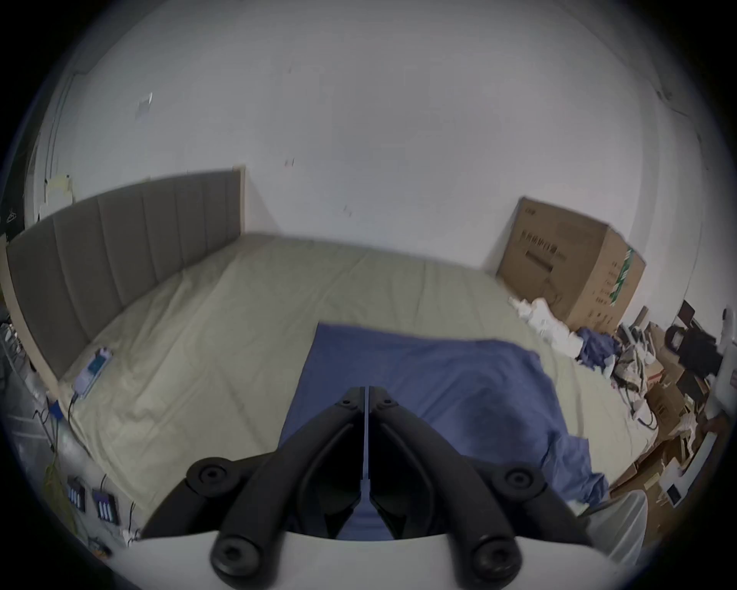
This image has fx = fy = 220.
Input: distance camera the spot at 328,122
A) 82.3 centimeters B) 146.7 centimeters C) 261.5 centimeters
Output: A) 82.3 centimeters
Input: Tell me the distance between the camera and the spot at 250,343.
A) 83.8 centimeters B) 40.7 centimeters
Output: B) 40.7 centimeters
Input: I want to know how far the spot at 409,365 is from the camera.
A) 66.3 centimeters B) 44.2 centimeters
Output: B) 44.2 centimeters
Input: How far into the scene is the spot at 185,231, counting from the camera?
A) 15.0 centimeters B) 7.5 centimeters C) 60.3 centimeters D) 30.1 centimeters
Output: C) 60.3 centimeters
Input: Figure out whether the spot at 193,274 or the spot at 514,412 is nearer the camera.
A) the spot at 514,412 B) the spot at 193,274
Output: A) the spot at 514,412
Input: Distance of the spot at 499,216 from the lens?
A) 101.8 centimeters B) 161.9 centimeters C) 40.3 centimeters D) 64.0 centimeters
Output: A) 101.8 centimeters
